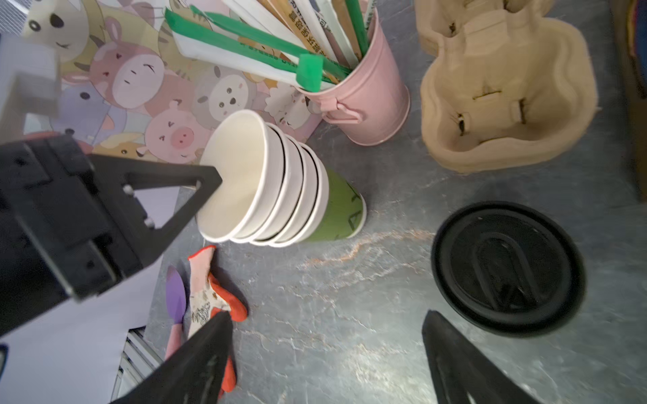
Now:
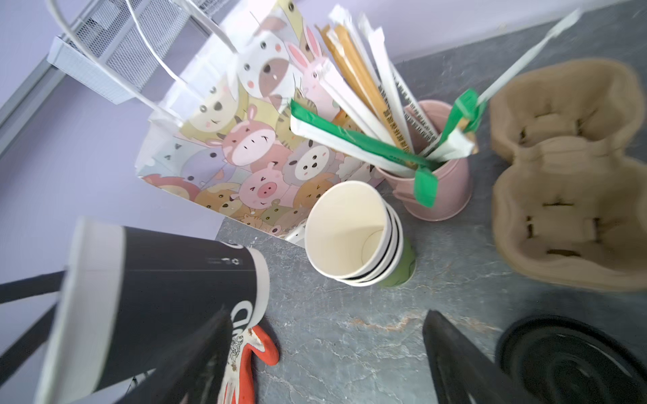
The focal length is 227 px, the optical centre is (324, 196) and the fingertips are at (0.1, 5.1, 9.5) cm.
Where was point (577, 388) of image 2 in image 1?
[499, 261]
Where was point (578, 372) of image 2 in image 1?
[499, 246]
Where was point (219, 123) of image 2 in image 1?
[71, 47]
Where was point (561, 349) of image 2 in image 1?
[483, 230]
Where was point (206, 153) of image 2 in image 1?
[73, 93]
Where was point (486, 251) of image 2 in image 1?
[425, 162]
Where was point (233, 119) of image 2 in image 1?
[89, 40]
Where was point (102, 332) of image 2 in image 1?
out of view
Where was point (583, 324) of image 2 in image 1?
[505, 202]
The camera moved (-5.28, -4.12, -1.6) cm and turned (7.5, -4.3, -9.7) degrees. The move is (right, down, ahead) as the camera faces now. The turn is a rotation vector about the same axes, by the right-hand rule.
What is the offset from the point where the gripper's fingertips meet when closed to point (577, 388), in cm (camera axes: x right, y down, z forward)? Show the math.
Match in image 1: (499, 261)
Lens distortion: small
With the camera's turn undone = (499, 261) rotated by (-7.5, 4.3, 9.7) degrees = (521, 335)
Parallax in x = 521 - 577 = -56 px
Pixels from centre = 521 - 324 = 197 px
Depth = (focal length * move right - pixels from centre * move ahead) / parallax = (227 * (-5.28) - 197 * (-1.6)) / (-56) = (-1198.56 - (-315.2)) / (-56) = -883.36 / (-56) = 15.8 cm
Right of the camera ≈ 17.6 cm
Down from the camera ≈ 12.5 cm
Offset = (right, down, depth) - fingertips = (17.6, 12.5, 15.8) - (0.1, 5.1, 9.5) = (17.5, 7.4, 6.3) cm
Would closing now pinch that exact spot? no
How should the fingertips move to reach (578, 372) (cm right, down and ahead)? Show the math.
Match in image 1: (499, 246)
Lens distortion: small
With the camera's turn undone = (499, 246) rotated by (-7.5, 4.3, 9.7) degrees = (522, 317)
Parallax in x = 522 - 578 = -56 px
Pixels from centre = 522 - 324 = 198 px
Depth = (focal length * move right - pixels from centre * move ahead) / parallax = (227 * (-5.28) - 198 * (-1.6)) / (-56) = (-1198.56 - (-316.8)) / (-56) = -881.76 / (-56) = 15.7 cm
Right of the camera ≈ 17.6 cm
Down from the camera ≈ 11.4 cm
Offset = (right, down, depth) - fingertips = (17.6, 11.4, 15.7) - (0.1, 5.1, 9.5) = (17.5, 6.3, 6.2) cm
Would closing now pinch that exact spot? no
